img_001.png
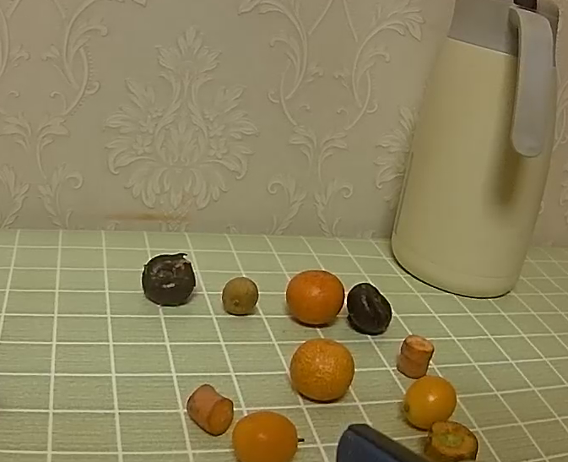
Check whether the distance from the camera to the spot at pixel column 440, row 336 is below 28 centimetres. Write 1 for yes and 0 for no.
0
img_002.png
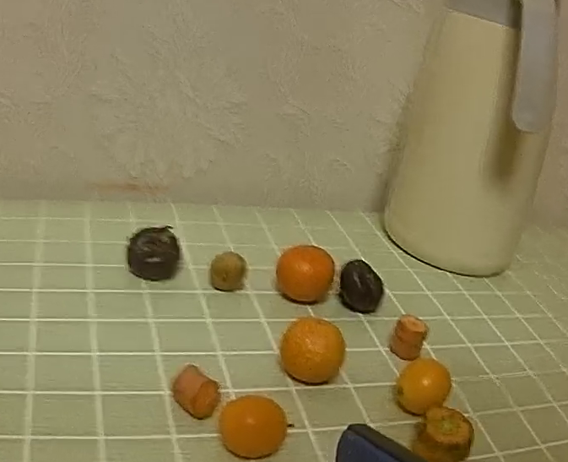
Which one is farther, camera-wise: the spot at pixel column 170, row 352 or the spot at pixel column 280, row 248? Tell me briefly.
The spot at pixel column 280, row 248.
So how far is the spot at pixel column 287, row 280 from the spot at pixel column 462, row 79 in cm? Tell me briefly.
Best guess: 21.8 centimetres.
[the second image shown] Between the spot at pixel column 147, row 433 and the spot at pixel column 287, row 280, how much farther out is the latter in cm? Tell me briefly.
By about 13.3 centimetres.
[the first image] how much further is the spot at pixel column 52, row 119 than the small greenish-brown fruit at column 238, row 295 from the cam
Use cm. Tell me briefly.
Just about 7.3 centimetres.
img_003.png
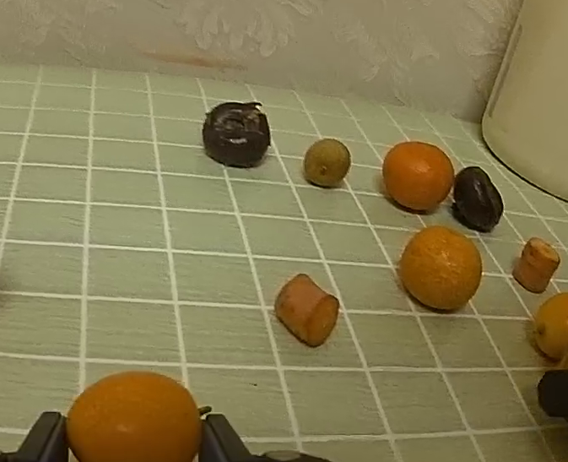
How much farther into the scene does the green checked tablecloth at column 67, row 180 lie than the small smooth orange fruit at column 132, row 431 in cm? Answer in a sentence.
It's 17.4 centimetres farther away.
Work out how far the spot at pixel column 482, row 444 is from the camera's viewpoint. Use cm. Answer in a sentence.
I'd estimate 23.0 centimetres.
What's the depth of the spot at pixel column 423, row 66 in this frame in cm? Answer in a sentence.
That's 52.0 centimetres.
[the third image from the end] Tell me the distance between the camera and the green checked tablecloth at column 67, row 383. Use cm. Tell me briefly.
Around 34.6 centimetres.
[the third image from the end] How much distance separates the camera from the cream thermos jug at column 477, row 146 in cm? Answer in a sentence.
It's roughly 50.3 centimetres from the lens.
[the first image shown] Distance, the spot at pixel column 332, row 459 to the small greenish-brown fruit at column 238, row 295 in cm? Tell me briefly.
Around 15.0 centimetres, point to point.
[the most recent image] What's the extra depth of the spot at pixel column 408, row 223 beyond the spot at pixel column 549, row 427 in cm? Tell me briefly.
Approximately 10.7 centimetres.
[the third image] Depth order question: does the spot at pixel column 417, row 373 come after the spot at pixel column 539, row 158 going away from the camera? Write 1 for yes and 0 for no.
0
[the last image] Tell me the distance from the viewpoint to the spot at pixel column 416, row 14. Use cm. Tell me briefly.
Roughly 49.2 centimetres from the viewpoint.
